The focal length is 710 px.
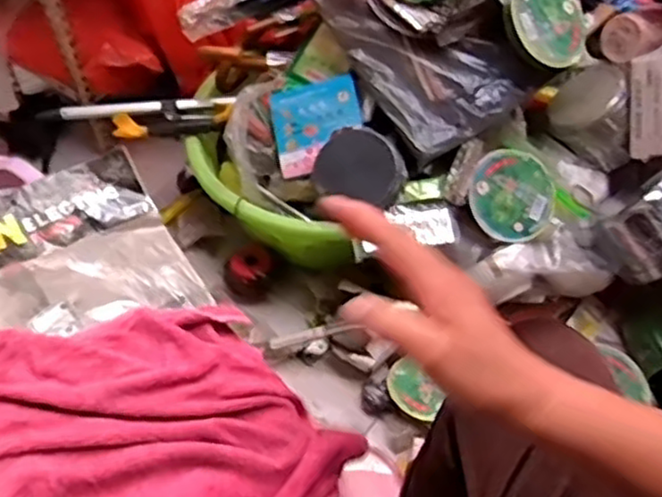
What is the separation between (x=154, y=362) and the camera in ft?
1.540

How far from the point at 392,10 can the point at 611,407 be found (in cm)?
77.9

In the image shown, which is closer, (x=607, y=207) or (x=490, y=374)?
(x=490, y=374)

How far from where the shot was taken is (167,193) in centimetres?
132.4

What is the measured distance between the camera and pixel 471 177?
104.6 centimetres

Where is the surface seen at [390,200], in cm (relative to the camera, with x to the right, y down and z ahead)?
(8.9, -7.1, 105.4)

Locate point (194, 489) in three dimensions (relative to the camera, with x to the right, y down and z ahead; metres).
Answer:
(-0.080, 0.141, 0.411)

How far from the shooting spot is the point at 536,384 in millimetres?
386

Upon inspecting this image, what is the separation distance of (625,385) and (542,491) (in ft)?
1.751

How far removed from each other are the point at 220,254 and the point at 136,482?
0.851 meters

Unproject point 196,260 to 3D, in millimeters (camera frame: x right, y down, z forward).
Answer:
(-239, 21, 1250)

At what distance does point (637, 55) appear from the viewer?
42.34 inches

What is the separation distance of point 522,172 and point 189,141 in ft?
1.727

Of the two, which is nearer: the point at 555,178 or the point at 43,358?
the point at 43,358

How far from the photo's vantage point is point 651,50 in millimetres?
1041

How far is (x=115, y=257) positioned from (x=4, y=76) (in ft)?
2.826

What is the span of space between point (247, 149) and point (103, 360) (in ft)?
2.327

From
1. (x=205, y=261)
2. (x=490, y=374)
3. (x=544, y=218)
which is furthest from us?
(x=205, y=261)

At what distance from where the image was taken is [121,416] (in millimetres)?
433

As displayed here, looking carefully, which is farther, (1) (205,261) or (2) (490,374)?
(1) (205,261)

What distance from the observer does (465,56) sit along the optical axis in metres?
1.053

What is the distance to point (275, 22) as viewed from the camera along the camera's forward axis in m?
1.145

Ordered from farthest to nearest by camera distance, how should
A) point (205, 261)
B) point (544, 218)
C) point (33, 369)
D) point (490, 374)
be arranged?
point (205, 261), point (544, 218), point (33, 369), point (490, 374)
